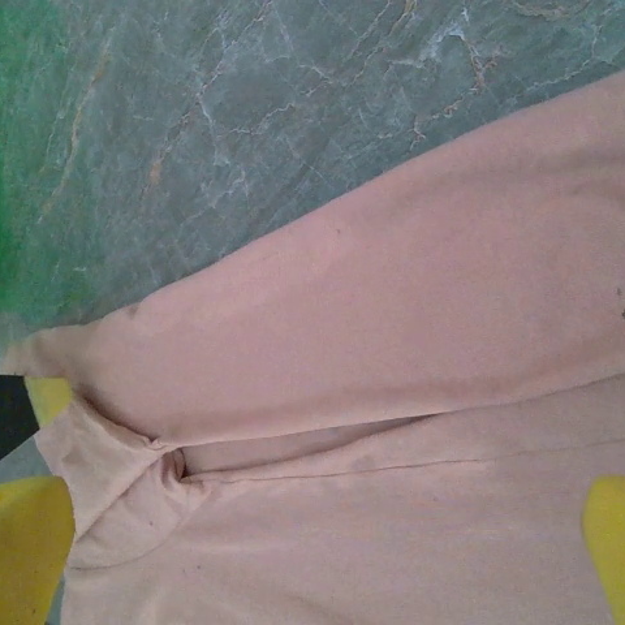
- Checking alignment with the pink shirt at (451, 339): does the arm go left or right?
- right
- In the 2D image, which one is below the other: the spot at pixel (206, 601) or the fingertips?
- the spot at pixel (206, 601)
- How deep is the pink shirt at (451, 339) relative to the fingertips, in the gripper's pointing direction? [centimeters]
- 11.9 cm
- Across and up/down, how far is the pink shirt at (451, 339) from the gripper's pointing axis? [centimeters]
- right: 5.2 cm and down: 3.3 cm
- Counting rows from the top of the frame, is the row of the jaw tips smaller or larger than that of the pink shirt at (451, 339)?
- larger
